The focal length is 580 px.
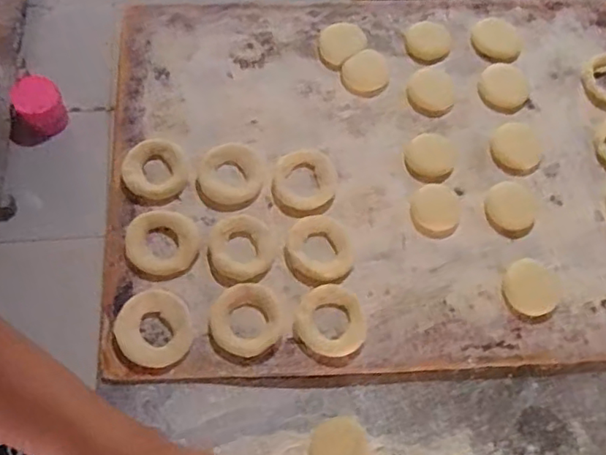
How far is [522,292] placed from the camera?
0.57 m

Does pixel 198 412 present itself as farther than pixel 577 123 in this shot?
No

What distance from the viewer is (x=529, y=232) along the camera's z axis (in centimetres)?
60.2

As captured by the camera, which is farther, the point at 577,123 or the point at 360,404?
the point at 577,123

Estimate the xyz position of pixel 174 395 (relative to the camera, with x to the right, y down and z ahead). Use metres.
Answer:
(-0.115, 0.149, 0.508)

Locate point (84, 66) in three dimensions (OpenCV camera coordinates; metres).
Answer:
(-0.773, -0.567, 2.012)

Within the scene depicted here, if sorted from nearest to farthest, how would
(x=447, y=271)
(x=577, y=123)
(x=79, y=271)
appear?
(x=447, y=271) < (x=577, y=123) < (x=79, y=271)

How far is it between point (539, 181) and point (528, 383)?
21.1 centimetres

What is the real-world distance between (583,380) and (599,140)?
0.26 m

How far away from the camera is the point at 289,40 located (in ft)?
2.21

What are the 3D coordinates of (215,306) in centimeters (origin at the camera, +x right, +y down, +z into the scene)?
(-8.2, 7.3, 53.4)

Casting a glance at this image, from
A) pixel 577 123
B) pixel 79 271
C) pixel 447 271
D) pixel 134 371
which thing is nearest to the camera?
pixel 134 371

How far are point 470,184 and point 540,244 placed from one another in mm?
90

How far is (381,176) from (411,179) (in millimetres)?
32

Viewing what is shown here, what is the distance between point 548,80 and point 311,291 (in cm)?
38.0

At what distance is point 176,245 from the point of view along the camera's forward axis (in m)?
0.56

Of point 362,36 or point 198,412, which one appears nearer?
point 198,412

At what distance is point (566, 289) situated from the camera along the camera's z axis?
1.909 ft

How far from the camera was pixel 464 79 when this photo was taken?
2.208 ft

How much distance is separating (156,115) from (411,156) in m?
0.28

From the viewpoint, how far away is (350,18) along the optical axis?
694mm

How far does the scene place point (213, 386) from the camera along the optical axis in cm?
51.8

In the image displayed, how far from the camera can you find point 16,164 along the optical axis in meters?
1.57
